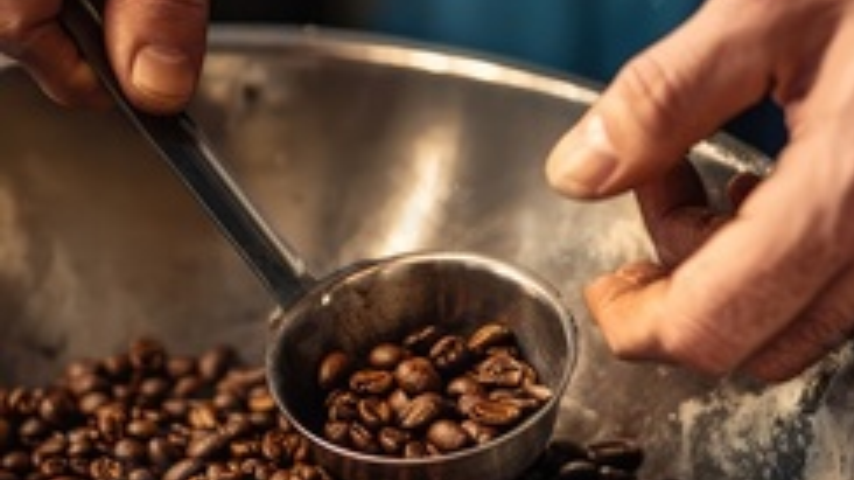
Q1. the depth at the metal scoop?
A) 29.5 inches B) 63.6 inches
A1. A) 29.5 inches

